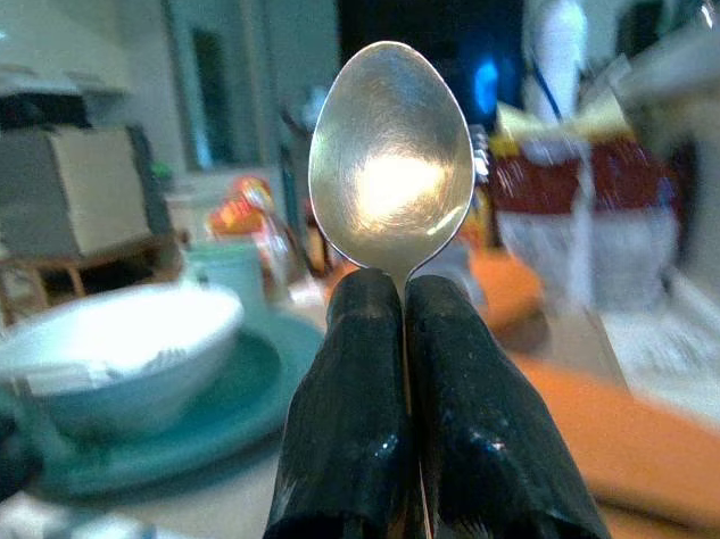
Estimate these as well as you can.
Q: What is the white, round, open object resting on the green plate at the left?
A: It looks like a bowl.
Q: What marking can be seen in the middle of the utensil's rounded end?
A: There is a bright, warm-coloured patch of reflected light on it.
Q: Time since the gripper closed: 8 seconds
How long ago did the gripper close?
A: The gripper closed 8 seconds ago.
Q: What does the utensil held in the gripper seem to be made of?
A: Shiny metal
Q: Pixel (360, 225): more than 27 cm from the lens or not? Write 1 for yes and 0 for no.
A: 0
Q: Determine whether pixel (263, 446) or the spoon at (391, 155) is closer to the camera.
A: The spoon at (391, 155) is nearer.
